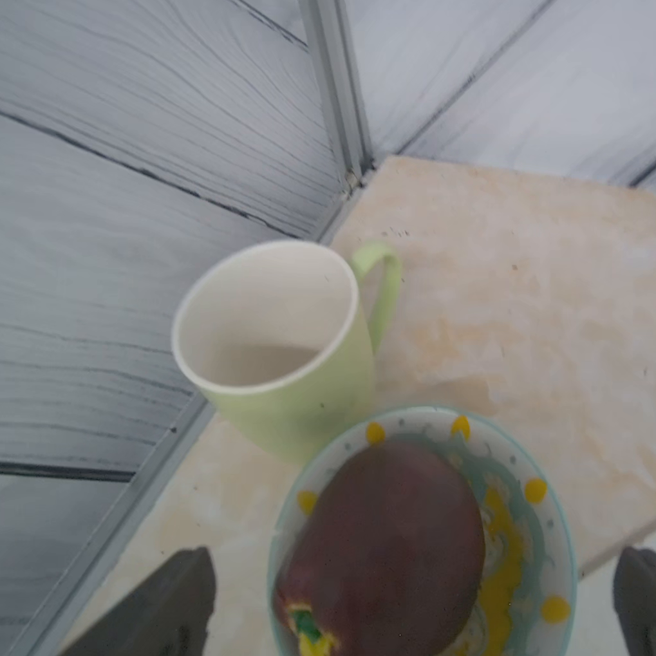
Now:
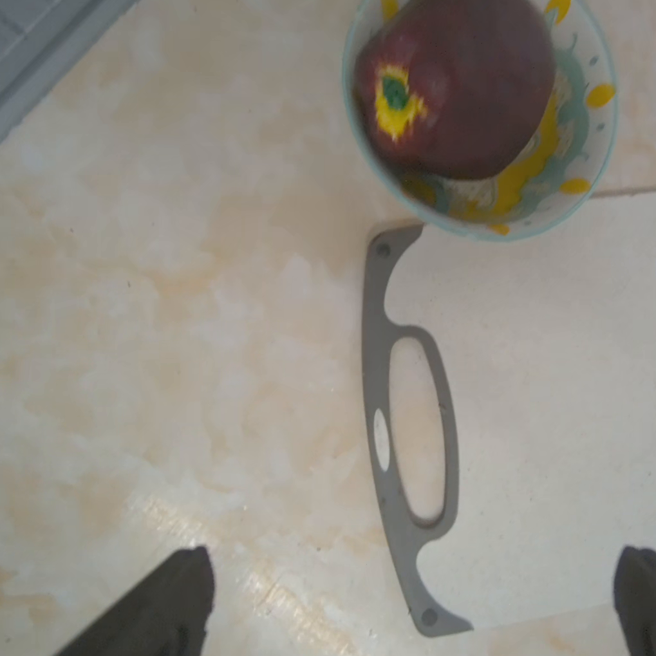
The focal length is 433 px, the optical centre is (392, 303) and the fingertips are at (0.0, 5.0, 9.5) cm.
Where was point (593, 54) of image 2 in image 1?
[509, 454]
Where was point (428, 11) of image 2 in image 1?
[320, 529]
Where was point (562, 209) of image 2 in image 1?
[554, 647]
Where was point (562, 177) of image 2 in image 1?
[540, 592]
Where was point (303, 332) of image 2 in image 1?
out of view
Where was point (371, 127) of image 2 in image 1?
out of view
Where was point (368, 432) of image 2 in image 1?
out of view
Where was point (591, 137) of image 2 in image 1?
[547, 536]
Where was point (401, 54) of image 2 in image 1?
[301, 586]
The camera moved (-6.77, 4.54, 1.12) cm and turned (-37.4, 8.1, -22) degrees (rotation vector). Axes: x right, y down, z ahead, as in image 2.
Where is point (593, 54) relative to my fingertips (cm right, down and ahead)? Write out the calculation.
In image 1: (509, 454)
Lens distortion: small
Corrected for the turn = (509, 454) rotated by (37.4, -8.1, 22) degrees = (435, 188)
Shift in x = 435 - 593 = -158 px
Pixels from centre = 435 - 392 = 43 px
Depth = (focal length * move right - pixels from centre * move ahead) / shift = (433 * (-6.77) - 43 * 1.12) / (-158) = (-2931.41 - 48.16) / (-158) = -2979.57 / (-158) = 18.9 cm
Right of the camera ≈ 8.7 cm
Down from the camera ≈ -10.2 cm
Offset = (right, down, depth) - fingertips = (8.7, -10.2, 18.9) - (0.0, 5.0, 9.5) = (8.7, -15.2, 9.4) cm
Between the fingers? no
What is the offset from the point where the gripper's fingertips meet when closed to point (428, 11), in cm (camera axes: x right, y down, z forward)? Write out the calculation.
In image 1: (320, 529)
Lens distortion: small
Corrected for the turn = (320, 529) rotated by (37.4, -8.1, 22) degrees = (240, 184)
Shift in x = 240 - 428 = -188 px
Pixels from centre = 240 - 392 = -152 px
Depth = (focal length * move right - pixels from centre * move ahead) / shift = (433 * (-6.77) - (-152) * 1.12) / (-188) = (-2931.41 - (-170.24)) / (-188) = -2761.17 / (-188) = 14.7 cm
Right of the camera ≈ 1.2 cm
Down from the camera ≈ -9.3 cm
Offset = (right, down, depth) - fingertips = (1.2, -9.3, 14.7) - (0.0, 5.0, 9.5) = (1.2, -14.3, 5.2) cm
Between the fingers? no
